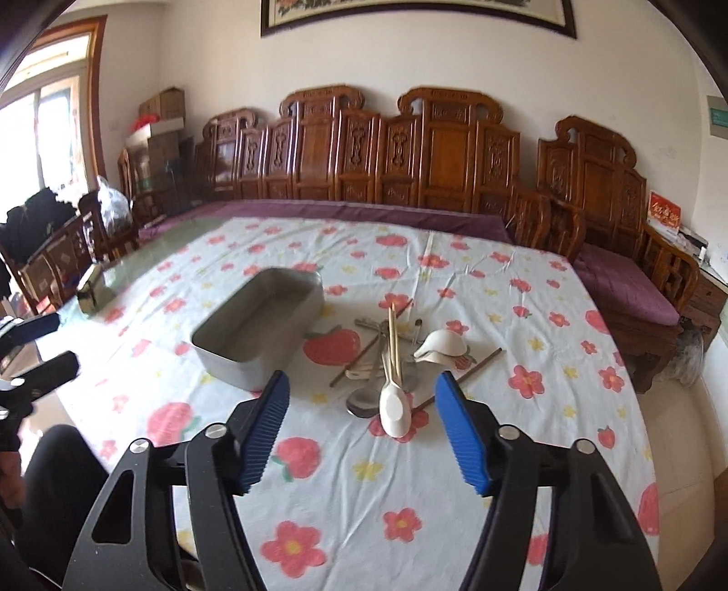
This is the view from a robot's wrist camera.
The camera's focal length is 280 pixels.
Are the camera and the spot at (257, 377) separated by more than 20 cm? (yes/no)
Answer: yes
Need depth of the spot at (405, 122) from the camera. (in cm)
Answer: approx. 116.6 cm
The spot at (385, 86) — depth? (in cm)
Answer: approx. 111.8 cm
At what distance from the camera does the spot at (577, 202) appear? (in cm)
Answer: approx. 99.9 cm
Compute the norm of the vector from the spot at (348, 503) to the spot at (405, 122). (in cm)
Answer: approx. 147.0 cm
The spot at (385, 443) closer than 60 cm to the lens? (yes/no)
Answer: yes
